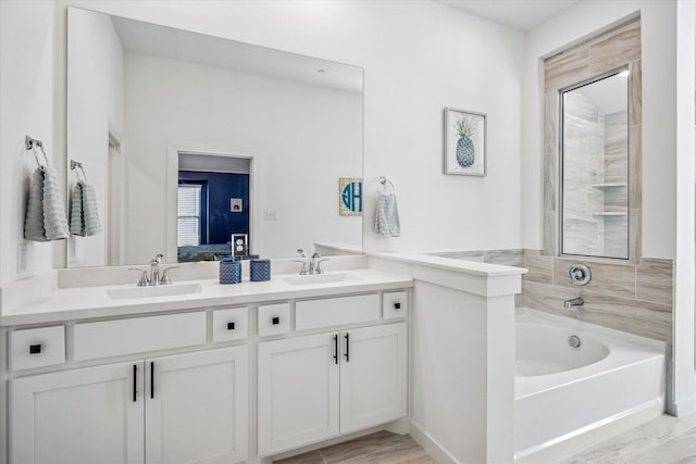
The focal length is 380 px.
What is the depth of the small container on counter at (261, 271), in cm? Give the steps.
Edge pixels: (260, 259), (260, 281)
Actual size ≈ 12.6 cm
Apparent size = 281 - 259 = 22 px
Distance from the camera = focal length · actual size / apparent size = 380 · 12.6 / 22 = 217.6 cm
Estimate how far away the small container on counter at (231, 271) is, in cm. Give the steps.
Edge pixels: (230, 259), (230, 284)
Actual size ≈ 13.0 cm
Apparent size = 284 - 259 = 25 px
Distance from the camera = focal length · actual size / apparent size = 380 · 13.0 / 25 = 197.6 cm
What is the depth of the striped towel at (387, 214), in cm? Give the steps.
Edge pixels: (387, 193), (387, 236)
Actual size ≈ 28.9 cm
Apparent size = 236 - 193 = 43 px
Distance from the camera = focal length · actual size / apparent size = 380 · 28.9 / 43 = 255.4 cm
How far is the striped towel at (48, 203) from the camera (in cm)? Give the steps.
Edge pixels: (39, 165), (48, 241)
Actual size ≈ 30.7 cm
Apparent size = √((48 - 39)² + (241 - 165)²) = 77 px
Distance from the camera = focal length · actual size / apparent size = 380 · 30.7 / 77 = 151.5 cm
